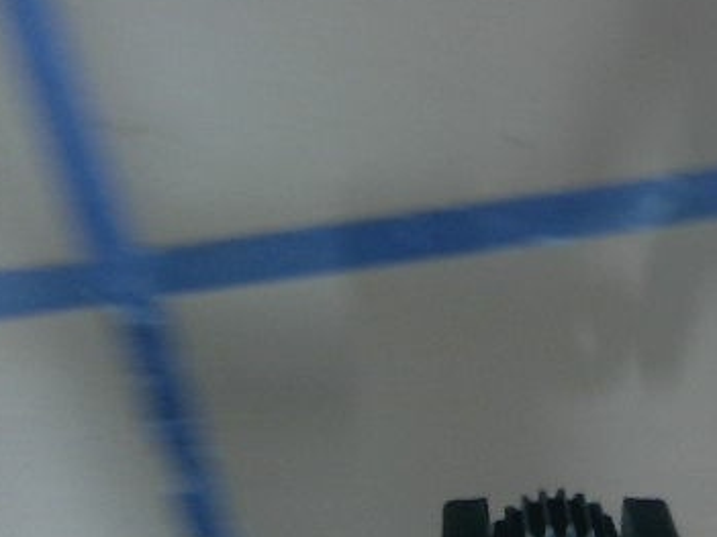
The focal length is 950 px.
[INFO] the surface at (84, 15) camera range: 0.181 m
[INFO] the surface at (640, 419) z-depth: 0.203 m
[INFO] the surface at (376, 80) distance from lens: 0.182 m
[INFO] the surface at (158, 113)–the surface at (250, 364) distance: 0.055 m
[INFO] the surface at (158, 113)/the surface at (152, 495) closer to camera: the surface at (158, 113)
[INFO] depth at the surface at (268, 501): 0.215 m
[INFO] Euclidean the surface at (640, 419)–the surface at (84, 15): 0.139 m
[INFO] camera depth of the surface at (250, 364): 0.204 m
